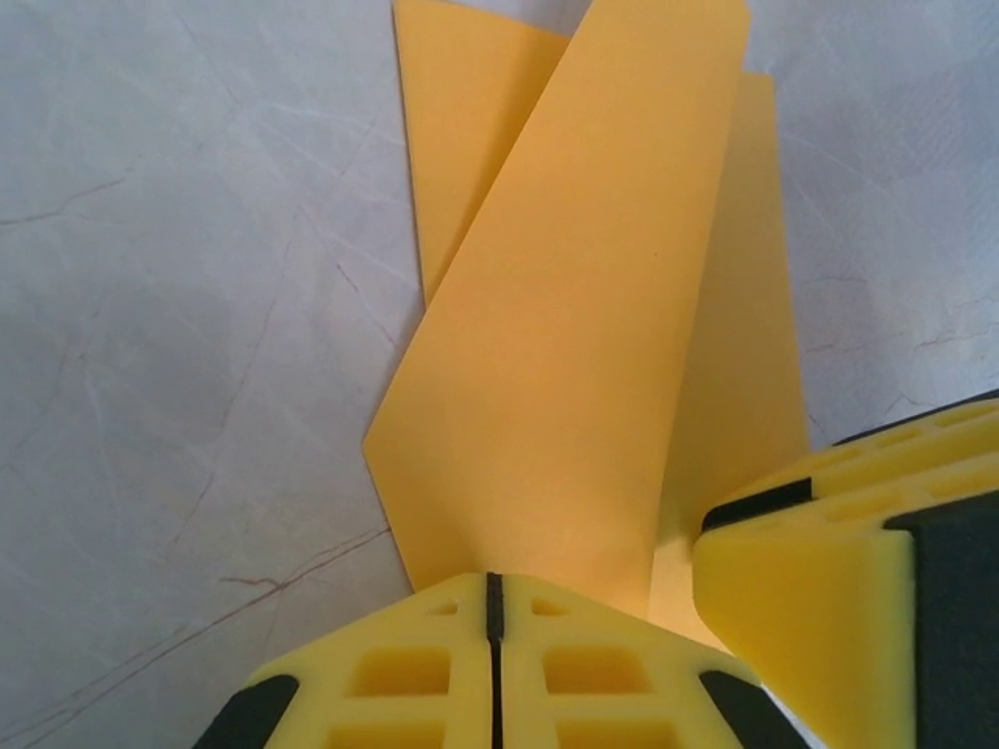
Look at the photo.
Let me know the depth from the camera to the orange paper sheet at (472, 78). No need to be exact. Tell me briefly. 10 cm or so.
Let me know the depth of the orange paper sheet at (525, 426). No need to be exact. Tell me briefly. Approximately 10 cm.
